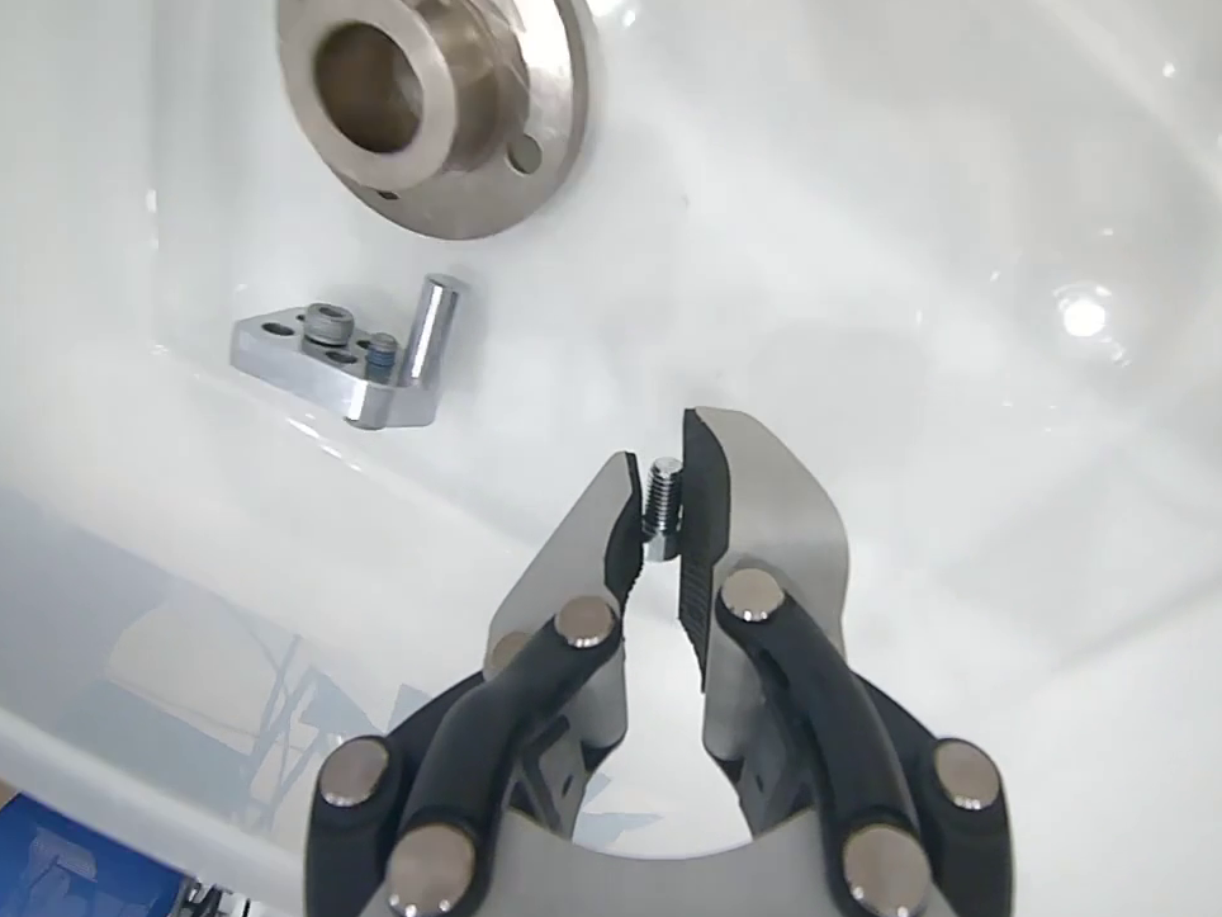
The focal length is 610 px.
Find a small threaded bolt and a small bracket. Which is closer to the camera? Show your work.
Small threaded bolt: at (658, 516), depth: about 11.9 cm
Small bracket: at (339, 358), depth: about 14.1 cm
Compare the depths: 11.9 < 14.1
Answer: small threaded bolt
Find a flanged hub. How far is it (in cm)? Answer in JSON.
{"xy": [439, 90], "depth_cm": 9.5}
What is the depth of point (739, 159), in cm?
11.3
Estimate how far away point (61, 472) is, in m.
0.214
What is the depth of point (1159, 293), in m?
0.112
